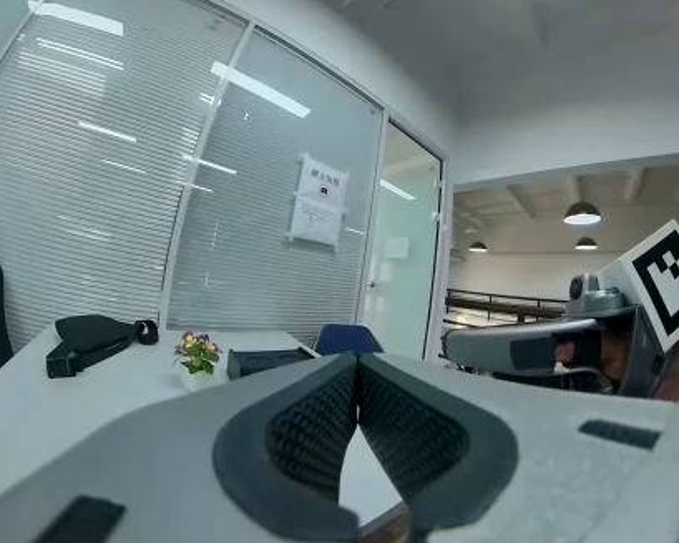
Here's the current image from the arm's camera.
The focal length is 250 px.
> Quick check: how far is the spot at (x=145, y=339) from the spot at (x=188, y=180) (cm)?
65.5 cm
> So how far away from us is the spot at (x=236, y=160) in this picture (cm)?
105.7 cm
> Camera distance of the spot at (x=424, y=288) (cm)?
211.9 cm
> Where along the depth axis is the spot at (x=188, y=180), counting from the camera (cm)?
93.7 cm
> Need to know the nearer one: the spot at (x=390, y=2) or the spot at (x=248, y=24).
the spot at (x=248, y=24)
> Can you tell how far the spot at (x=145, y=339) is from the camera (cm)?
76.1 cm
